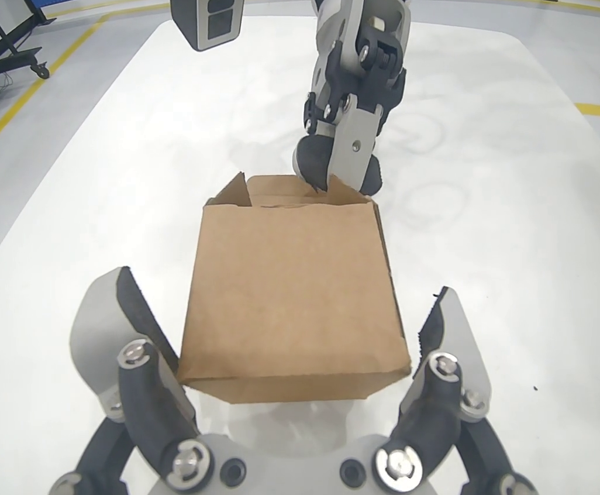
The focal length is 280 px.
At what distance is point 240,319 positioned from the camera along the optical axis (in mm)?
98

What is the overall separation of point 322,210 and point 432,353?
0.243ft

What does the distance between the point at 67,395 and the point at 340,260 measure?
0.602 feet

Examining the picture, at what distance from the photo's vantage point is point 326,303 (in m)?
0.100

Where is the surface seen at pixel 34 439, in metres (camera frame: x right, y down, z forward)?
(-0.155, 0.110, 0.138)

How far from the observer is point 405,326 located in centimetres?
18.0

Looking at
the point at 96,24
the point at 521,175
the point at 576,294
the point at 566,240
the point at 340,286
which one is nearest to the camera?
the point at 340,286

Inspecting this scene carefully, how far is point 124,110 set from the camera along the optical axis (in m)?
0.330

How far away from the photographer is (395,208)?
0.242m

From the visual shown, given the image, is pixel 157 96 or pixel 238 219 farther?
pixel 157 96

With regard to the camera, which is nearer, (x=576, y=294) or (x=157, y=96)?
(x=576, y=294)

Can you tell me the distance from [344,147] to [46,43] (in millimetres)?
3415

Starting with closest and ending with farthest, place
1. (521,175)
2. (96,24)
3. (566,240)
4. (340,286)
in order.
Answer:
(340,286) → (566,240) → (521,175) → (96,24)

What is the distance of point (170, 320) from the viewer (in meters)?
0.182

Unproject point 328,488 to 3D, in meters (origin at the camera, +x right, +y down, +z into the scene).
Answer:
(0.006, 0.048, 0.051)

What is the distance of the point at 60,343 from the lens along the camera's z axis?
0.566 ft

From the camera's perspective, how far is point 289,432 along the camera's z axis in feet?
0.474

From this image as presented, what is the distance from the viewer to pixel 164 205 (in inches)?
9.58

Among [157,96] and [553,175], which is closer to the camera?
[553,175]

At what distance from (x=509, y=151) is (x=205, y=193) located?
304mm

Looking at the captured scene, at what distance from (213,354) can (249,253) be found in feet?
0.140

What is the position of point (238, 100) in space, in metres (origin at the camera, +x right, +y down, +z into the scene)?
(-0.071, -0.169, 0.335)

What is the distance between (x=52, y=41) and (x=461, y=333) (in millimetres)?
3491
